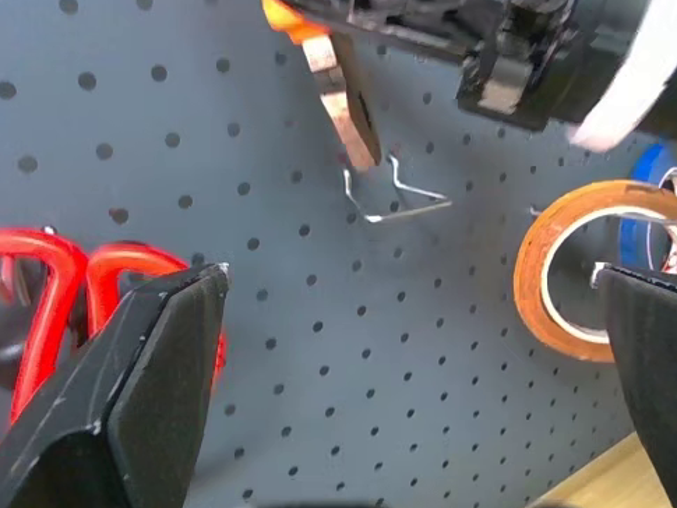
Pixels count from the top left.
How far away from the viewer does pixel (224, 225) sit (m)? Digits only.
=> 0.226
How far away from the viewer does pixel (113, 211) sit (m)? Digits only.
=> 0.206
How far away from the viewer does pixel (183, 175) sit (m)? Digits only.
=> 0.214
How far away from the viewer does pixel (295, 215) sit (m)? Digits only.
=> 0.240
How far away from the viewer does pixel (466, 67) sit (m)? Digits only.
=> 0.133
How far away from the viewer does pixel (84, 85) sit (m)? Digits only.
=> 0.191
